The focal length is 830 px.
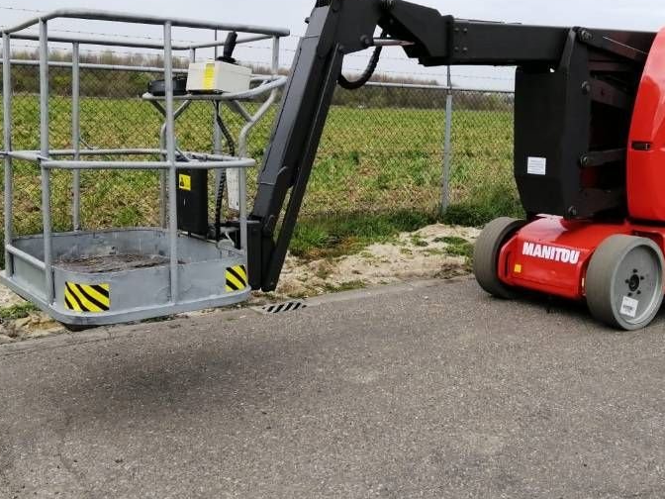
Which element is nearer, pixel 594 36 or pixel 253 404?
pixel 253 404

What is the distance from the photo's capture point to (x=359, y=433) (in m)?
4.02

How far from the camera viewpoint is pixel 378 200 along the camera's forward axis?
32.1 ft

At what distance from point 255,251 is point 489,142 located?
556 inches

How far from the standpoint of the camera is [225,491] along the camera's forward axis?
347cm

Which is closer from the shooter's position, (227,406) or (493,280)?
(227,406)

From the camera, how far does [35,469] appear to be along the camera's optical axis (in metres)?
3.68

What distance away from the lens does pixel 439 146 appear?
16.1 meters

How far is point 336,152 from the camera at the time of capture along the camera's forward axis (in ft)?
40.5

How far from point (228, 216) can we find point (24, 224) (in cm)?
336

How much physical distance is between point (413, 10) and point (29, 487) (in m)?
3.36

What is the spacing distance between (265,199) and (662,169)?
10.3 ft

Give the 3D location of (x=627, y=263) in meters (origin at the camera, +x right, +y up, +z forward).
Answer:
(2.09, -0.10, 5.77)

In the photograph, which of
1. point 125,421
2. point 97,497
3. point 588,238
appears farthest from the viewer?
point 588,238

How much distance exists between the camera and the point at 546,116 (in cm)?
590

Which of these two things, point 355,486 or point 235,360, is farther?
point 235,360

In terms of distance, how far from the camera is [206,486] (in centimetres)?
352

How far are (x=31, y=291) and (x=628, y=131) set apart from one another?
4.33 metres

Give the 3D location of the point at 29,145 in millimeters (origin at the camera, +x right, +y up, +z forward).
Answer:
(-4278, 1483, 11922)

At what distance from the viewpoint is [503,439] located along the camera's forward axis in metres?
3.94

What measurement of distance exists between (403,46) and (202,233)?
5.82 feet

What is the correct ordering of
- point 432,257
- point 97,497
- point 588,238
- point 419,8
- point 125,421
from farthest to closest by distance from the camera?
point 432,257 > point 588,238 > point 419,8 > point 125,421 > point 97,497

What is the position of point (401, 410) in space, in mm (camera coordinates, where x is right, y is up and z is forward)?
(356, -826, 4300)
